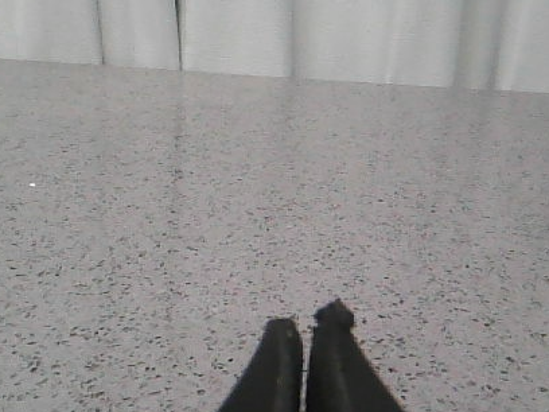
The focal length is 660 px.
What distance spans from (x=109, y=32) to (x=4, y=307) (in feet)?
1.258

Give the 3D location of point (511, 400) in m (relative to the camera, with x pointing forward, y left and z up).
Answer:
(0.242, -0.086, -0.071)

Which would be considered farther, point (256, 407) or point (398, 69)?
point (398, 69)

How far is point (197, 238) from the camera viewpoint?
340mm

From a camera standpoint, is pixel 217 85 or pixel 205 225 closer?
pixel 205 225

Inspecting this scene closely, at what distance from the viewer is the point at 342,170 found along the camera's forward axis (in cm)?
43.1

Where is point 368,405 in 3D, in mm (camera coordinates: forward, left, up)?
(85, -12, -25)

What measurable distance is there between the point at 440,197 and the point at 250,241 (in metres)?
0.131

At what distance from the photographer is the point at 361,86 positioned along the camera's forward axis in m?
0.611

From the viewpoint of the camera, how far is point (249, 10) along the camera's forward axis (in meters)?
0.596

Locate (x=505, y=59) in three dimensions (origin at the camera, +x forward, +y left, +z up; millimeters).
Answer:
(617, -219, 139)

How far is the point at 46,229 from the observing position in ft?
1.126

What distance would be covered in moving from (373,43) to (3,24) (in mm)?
333

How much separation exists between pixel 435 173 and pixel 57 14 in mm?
367

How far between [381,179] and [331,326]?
318mm

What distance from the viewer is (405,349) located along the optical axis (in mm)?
266

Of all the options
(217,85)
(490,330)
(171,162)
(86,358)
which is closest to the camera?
(86,358)

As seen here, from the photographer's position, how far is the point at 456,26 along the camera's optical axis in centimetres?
60.6

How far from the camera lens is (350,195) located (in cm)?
39.7

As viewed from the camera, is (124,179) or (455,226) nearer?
(455,226)

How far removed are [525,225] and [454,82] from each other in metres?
0.295

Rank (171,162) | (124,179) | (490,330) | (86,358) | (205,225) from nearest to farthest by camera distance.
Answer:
(86,358) → (490,330) → (205,225) → (124,179) → (171,162)

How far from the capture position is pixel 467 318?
28.6 cm
